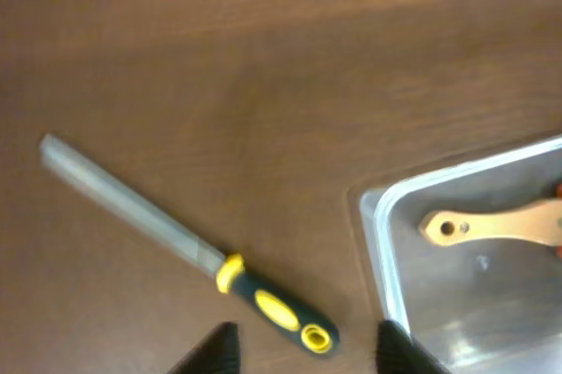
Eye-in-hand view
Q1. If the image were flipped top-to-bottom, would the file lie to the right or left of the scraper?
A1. Left

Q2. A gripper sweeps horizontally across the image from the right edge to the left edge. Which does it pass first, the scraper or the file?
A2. The scraper

